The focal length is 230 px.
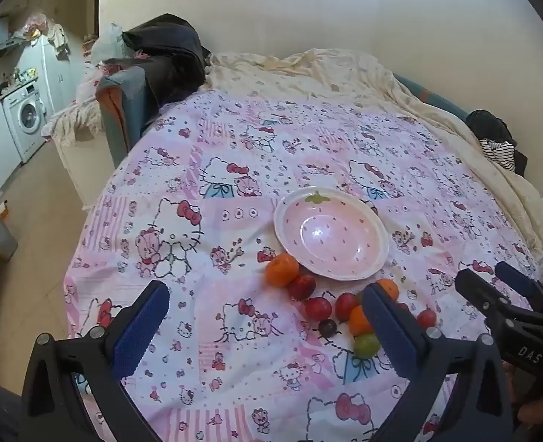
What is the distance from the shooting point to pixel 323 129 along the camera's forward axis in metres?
0.626

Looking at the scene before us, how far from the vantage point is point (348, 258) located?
0.350 m

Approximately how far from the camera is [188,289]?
253 millimetres

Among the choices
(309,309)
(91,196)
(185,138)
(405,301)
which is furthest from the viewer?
(91,196)

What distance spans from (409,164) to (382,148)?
0.320 feet

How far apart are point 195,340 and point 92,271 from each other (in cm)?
17.5

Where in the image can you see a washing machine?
(28, 116)

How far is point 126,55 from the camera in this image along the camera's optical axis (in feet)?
2.258

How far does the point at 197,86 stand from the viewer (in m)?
0.945

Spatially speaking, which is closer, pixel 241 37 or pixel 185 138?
pixel 185 138

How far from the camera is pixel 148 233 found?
0.980ft

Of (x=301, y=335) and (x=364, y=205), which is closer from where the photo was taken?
(x=301, y=335)

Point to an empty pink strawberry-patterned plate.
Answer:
[281,221]

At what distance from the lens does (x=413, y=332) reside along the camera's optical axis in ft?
0.206

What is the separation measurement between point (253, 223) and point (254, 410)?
0.866 ft

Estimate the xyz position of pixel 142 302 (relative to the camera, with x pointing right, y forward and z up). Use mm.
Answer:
(-55, 81, -35)

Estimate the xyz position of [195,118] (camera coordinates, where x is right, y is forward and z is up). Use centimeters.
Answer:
(-19.1, 51.3, 26.1)

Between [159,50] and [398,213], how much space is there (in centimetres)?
119.1

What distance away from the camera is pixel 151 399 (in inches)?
5.83
